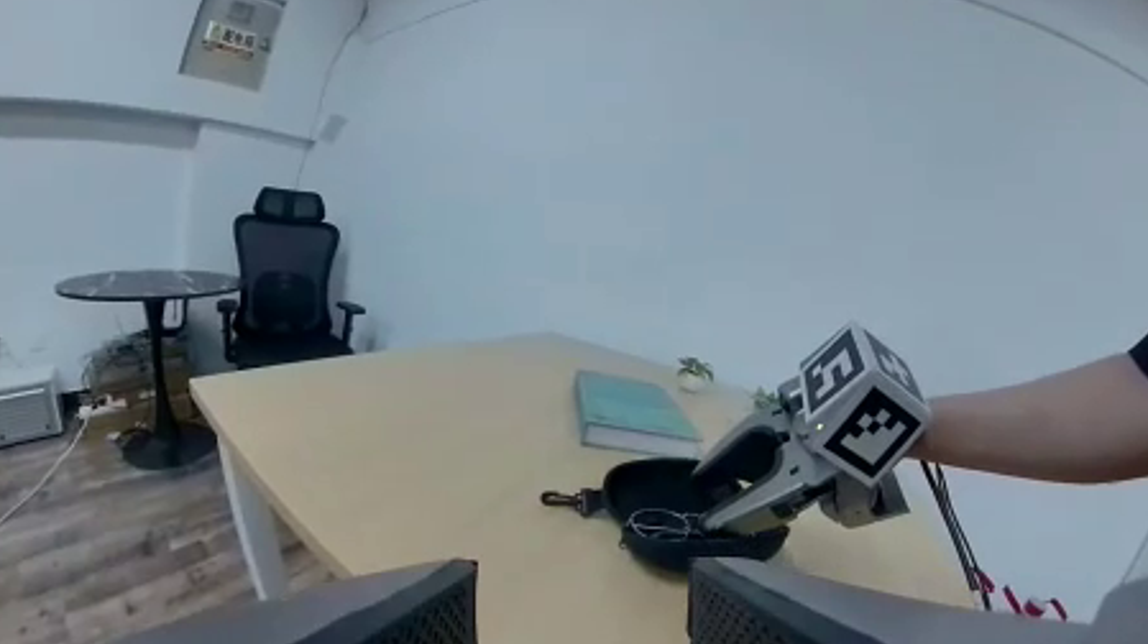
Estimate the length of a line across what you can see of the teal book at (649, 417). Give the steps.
True span ≈ 17.3 cm
Opposite edges: (579, 407), (690, 424)
Apparent span = √((690 − 579)² + (424 − 407)²) = 112 px
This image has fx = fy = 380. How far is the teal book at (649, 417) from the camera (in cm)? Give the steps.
Distance = focal length × true span ÷ apparent span = 380 × 17.3 ÷ 112 = 58.7 cm
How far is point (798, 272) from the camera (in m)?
0.988
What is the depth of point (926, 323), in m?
0.850
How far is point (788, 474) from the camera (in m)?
0.266
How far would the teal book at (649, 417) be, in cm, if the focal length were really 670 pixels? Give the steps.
Distance = focal length × true span ÷ apparent span = 670 × 17.3 ÷ 112 = 103.5 cm
